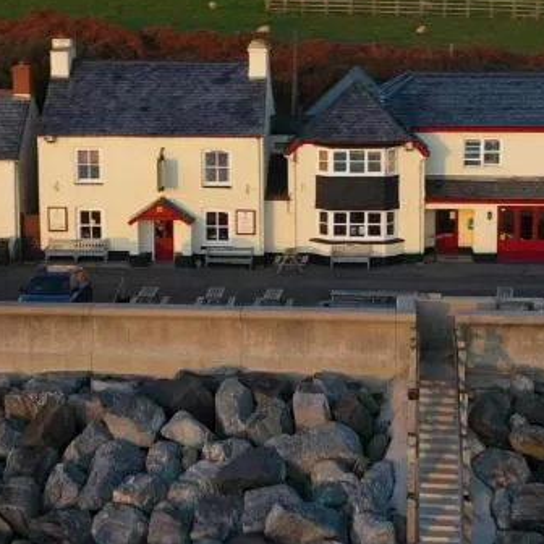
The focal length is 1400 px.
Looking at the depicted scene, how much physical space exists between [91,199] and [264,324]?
1187 cm

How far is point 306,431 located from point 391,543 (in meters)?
3.40

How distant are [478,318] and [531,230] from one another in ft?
35.2

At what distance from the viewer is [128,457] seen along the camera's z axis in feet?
77.7

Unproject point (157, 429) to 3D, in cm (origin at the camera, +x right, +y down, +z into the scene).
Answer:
(-197, 272, 2446)

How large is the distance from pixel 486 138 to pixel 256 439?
1535 cm

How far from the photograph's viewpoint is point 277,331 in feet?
85.7

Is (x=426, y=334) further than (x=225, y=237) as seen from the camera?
No

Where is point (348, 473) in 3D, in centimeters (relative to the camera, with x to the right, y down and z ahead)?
(125, 327, 2283)

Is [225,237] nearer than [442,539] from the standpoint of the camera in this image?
No

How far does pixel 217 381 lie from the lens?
84.7 ft

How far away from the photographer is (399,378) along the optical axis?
25673mm

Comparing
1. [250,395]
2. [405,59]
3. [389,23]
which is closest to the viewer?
[250,395]

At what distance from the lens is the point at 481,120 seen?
36975 mm

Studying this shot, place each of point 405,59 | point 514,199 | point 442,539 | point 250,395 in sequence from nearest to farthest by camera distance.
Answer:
1. point 442,539
2. point 250,395
3. point 514,199
4. point 405,59

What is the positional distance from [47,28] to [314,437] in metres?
37.0

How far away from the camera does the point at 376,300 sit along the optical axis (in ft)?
102

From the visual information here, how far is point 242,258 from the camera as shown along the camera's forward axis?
36.1 meters

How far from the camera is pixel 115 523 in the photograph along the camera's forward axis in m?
21.9

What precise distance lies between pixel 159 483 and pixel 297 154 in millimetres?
14770

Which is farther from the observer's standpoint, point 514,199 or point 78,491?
point 514,199

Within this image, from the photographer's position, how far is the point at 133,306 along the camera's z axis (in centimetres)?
2649

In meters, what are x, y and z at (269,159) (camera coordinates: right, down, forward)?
(-0.07, -3.04, 37.71)
